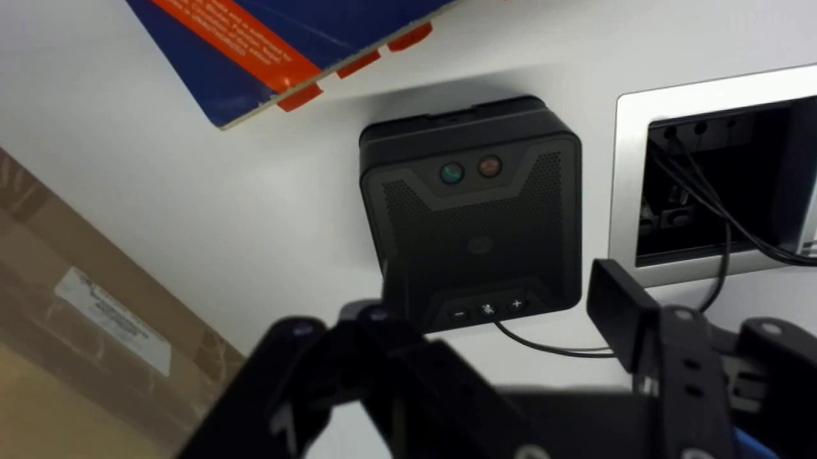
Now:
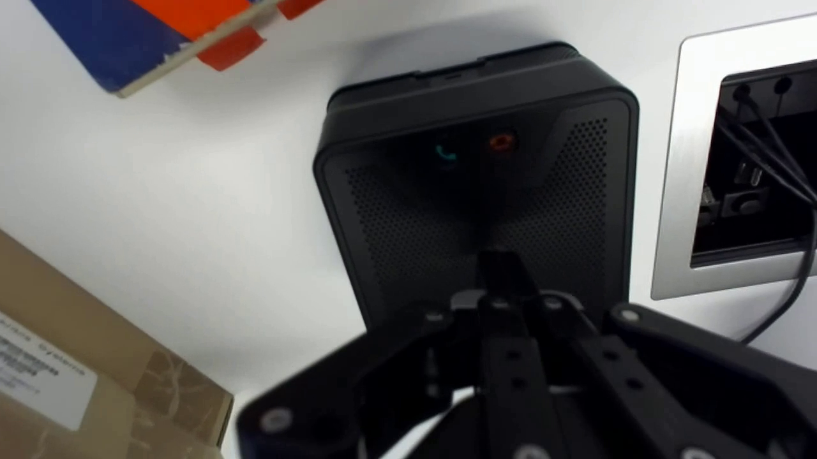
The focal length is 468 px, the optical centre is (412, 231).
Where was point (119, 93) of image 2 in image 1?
[222, 127]
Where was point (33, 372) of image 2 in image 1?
[134, 333]
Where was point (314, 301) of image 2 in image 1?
[337, 291]
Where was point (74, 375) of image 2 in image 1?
[157, 340]
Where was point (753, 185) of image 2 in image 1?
[682, 203]
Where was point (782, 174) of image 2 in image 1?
[701, 195]
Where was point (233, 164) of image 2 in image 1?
[284, 179]
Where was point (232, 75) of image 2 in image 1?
[295, 115]
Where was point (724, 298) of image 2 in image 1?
[664, 293]
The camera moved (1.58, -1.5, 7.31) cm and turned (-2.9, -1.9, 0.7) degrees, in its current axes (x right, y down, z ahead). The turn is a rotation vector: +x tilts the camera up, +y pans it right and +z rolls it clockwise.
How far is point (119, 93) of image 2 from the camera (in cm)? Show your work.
Same point in image 1: (222, 127)
Lens distortion: small
Corrected for the turn = (222, 127) rotated by (2.9, 1.9, -0.7) degrees = (236, 106)
Shift in x = 236 - 119 = 117 px
Pixels from centre = 236 - 412 = -176 px
Depth = (focal length * move right - pixels from centre * move ahead) / shift = (468 * 1.58 - (-176) * 7.31) / 117 = (739.44 - (-1286.56)) / 117 = 2026 / 117 = 17.3 cm
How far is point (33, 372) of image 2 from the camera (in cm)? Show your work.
Same point in image 1: (134, 333)
Lens distortion: small
Corrected for the turn = (134, 333) rotated by (2.9, 1.9, -0.7) degrees = (158, 310)
Shift in x = 158 - 33 = 125 px
Pixels from centre = 158 - 412 = -254 px
Depth = (focal length * move right - pixels from centre * move ahead) / shift = (468 * 1.58 - (-254) * 7.31) / 125 = (739.44 - (-1856.74)) / 125 = 2596.18 / 125 = 20.8 cm
